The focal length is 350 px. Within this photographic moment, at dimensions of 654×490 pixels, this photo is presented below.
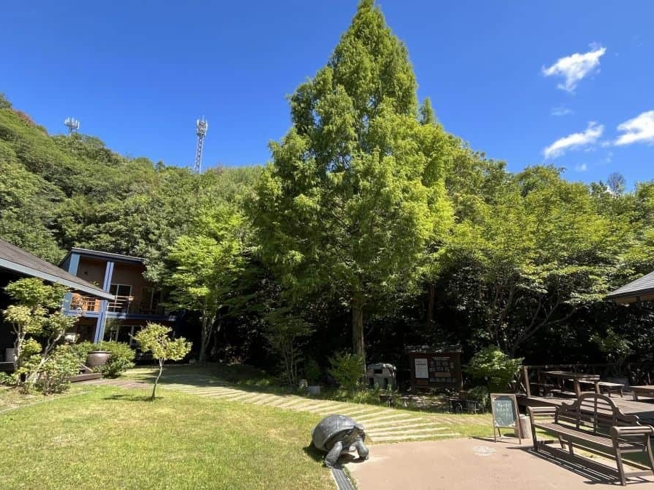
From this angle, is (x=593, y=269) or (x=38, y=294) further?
(x=593, y=269)

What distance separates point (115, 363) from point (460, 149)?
689 inches

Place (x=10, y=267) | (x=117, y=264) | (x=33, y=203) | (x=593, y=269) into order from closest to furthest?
(x=10, y=267), (x=593, y=269), (x=117, y=264), (x=33, y=203)

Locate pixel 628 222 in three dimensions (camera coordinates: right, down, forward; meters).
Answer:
(11.57, -0.89, 12.86)

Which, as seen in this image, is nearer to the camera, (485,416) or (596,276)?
(485,416)

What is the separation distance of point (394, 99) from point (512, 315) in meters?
9.36

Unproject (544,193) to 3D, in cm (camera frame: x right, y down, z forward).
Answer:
(756, -179, 1176)

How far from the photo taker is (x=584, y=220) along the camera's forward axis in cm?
1097

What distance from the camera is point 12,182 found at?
28.1m

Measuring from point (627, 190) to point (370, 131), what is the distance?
21225 mm

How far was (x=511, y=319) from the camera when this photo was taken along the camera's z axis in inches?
525

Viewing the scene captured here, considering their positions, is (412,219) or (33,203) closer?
(412,219)

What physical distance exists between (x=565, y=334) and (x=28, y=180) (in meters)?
39.6

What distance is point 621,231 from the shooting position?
1174cm

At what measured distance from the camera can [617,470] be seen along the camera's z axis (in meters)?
4.12

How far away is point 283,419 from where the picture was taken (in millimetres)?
7312

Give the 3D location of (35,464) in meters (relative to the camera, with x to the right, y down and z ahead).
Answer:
(-3.29, 2.49, 4.18)

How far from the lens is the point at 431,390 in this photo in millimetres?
11903

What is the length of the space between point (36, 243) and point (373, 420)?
1075 inches

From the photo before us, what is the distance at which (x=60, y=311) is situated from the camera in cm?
939

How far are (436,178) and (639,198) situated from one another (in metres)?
13.3

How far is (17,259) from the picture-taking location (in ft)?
30.5

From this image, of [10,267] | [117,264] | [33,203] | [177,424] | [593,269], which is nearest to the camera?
[177,424]
